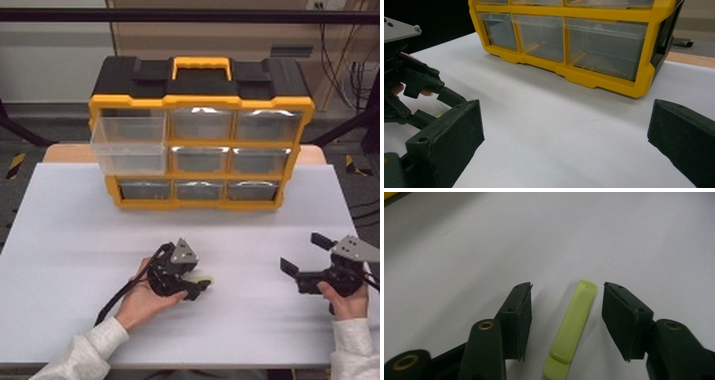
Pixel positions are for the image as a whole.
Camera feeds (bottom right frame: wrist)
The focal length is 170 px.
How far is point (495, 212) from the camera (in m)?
0.157
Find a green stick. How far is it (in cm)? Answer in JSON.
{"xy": [571, 329], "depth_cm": 10.2}
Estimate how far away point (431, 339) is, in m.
0.105
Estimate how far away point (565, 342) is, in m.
0.099
